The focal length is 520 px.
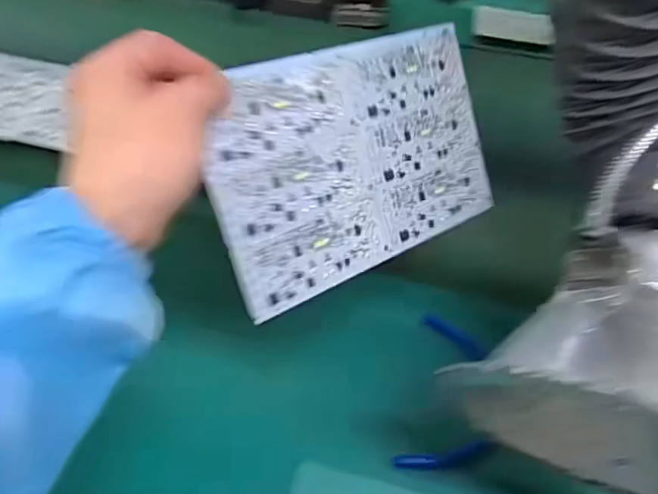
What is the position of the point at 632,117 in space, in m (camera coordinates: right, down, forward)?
(0.192, -0.082, 0.332)

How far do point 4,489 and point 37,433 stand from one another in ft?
0.083

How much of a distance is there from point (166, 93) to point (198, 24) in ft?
1.786

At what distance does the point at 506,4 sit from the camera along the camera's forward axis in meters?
0.709

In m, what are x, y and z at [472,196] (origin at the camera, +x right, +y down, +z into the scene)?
(0.105, -0.037, 0.385)

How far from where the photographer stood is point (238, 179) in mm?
287

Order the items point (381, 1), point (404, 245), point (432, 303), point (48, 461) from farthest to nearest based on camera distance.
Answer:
point (381, 1) > point (432, 303) > point (404, 245) > point (48, 461)

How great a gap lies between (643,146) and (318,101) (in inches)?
7.29

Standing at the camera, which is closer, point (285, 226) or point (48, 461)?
point (48, 461)

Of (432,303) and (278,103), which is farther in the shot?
(432,303)

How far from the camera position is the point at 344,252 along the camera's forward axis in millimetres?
328

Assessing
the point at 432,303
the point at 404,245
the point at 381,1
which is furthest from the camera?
the point at 381,1

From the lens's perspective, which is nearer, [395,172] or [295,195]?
[295,195]

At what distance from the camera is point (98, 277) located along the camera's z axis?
0.217 meters

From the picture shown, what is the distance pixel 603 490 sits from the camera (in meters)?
0.331

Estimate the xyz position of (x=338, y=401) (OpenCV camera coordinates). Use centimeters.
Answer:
(0.6, 11.0, 37.5)

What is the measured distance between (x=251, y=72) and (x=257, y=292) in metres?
0.122

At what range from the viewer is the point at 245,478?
34.2 cm

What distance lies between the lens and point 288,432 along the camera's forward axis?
14.13 inches

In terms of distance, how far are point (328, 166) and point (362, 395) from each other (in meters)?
0.168

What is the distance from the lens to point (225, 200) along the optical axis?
28.3 centimetres

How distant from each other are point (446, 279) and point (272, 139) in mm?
210

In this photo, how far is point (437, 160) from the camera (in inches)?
14.50
